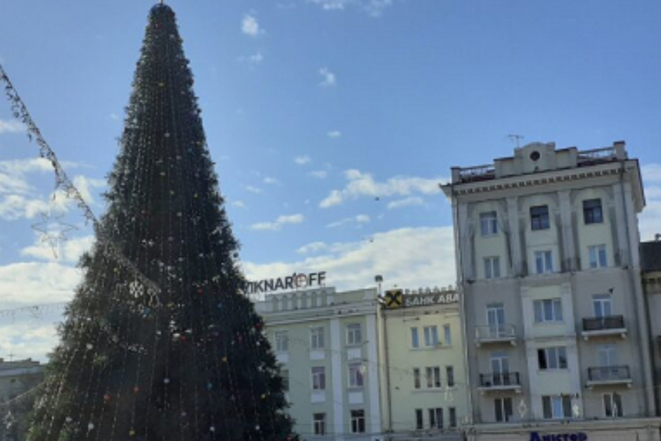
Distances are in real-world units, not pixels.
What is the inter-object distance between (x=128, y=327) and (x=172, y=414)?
2.57m

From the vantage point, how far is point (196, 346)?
2339 cm

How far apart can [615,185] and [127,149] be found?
32.1 m

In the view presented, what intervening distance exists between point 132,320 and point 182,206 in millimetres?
3404

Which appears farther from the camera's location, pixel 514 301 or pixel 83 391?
pixel 514 301

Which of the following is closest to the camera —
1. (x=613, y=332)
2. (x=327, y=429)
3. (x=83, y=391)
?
(x=83, y=391)

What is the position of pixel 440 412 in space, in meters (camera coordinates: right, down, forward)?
(6.81, 11.91, 54.13)

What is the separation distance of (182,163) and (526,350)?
1179 inches

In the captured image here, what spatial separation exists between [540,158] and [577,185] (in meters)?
2.70

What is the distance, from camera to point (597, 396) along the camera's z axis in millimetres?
47311

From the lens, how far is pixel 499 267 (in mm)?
50660

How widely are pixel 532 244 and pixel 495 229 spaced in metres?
2.32

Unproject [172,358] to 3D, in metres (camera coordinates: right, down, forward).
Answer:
(-4.18, 3.66, 23.23)

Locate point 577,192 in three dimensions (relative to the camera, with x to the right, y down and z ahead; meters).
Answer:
(13.95, -1.56, 49.67)

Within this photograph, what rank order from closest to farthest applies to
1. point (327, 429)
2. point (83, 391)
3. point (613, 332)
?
point (83, 391), point (613, 332), point (327, 429)

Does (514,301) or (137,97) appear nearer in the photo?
(137,97)

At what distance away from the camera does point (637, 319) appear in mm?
47330

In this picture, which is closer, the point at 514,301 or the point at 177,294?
the point at 177,294

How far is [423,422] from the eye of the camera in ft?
178

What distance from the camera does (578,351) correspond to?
4807 centimetres

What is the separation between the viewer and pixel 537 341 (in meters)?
48.9

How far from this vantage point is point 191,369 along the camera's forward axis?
908 inches

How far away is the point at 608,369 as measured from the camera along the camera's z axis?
46984 millimetres
